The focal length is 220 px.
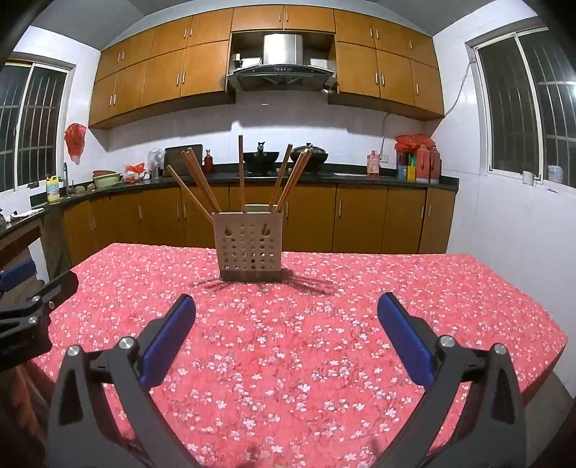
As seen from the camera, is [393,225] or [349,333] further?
[393,225]

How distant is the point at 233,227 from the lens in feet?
1.310

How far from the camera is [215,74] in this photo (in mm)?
1393

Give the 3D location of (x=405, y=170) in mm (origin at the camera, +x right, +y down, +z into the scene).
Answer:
(1137, -616, 1855)

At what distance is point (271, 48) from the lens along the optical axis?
1.391 meters

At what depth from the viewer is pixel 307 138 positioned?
1943 mm

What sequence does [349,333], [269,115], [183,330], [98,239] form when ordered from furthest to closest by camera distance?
[269,115]
[98,239]
[349,333]
[183,330]

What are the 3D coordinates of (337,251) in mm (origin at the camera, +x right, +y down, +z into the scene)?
(385, 129, 1678)

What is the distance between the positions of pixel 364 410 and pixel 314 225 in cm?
146.2

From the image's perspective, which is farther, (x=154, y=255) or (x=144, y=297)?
(x=154, y=255)

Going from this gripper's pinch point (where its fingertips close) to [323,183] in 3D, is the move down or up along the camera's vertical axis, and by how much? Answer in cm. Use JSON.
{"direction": "up", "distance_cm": 39.8}

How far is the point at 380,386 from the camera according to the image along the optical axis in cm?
19.7

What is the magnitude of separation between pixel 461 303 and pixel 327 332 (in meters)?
0.295

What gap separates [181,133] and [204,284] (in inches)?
80.28

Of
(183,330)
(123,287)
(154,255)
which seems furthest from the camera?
(154,255)

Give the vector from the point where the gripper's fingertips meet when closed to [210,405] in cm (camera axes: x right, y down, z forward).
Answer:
(-8.3, 14.6, 4.3)

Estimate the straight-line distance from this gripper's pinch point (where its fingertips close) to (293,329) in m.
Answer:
0.205

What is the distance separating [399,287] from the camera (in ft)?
1.362

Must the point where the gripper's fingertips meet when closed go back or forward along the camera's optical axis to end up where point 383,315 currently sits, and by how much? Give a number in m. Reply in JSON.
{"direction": "back", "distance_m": 0.023}

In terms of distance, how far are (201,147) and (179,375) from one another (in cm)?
210.6

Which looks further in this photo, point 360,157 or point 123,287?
point 360,157

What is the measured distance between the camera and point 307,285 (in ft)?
1.415

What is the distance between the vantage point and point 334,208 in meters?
1.571

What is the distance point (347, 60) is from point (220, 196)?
156.8 cm

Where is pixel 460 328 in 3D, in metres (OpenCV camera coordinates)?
(0.293, 0.158, 0.263)

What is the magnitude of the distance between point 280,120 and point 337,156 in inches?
25.32

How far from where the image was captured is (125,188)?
4.756 feet
